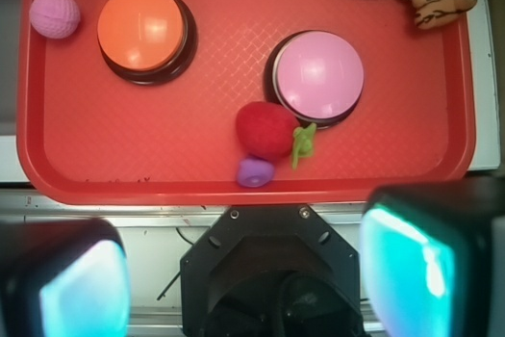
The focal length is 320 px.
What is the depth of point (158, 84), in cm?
27.9
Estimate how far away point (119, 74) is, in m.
0.269
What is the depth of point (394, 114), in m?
0.280
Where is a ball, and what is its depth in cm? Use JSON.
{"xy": [53, 12], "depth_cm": 24.9}
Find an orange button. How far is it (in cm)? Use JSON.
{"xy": [140, 22], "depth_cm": 25.1}
